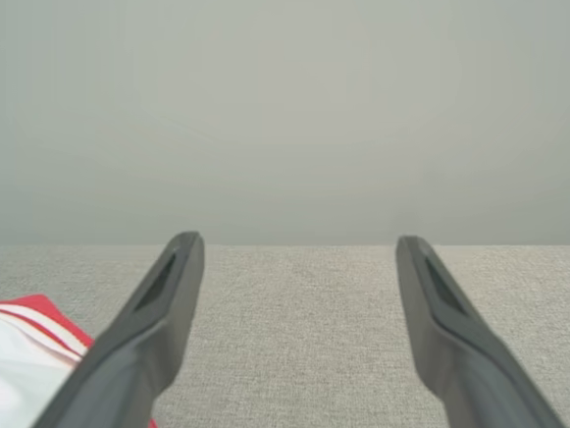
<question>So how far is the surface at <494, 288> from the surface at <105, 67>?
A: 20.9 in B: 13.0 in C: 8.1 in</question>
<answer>A</answer>
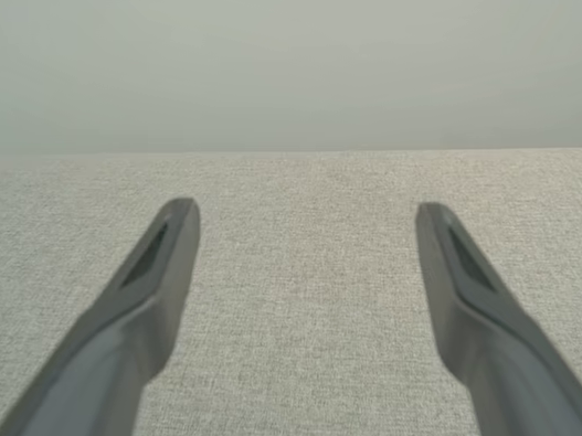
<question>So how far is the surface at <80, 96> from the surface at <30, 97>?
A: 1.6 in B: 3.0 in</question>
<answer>B</answer>
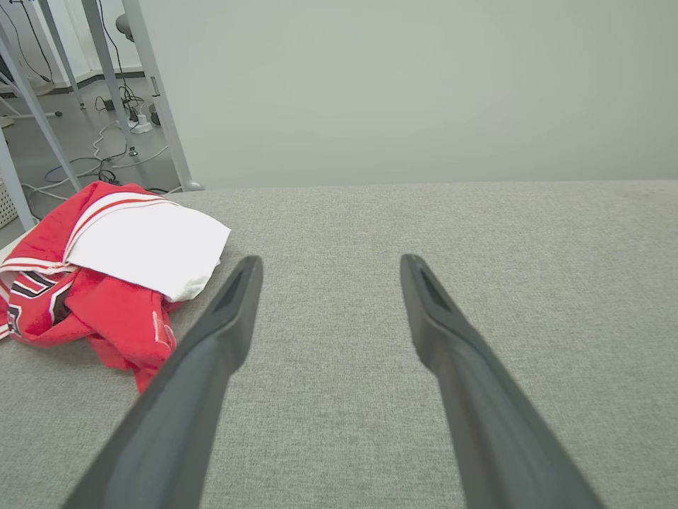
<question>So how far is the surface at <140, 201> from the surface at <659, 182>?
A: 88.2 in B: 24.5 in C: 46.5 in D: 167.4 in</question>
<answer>B</answer>
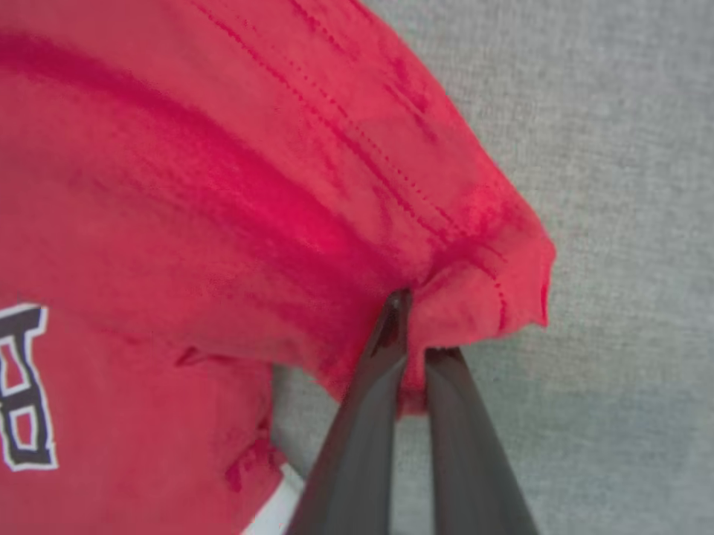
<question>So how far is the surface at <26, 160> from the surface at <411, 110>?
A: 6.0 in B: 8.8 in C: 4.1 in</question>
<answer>C</answer>
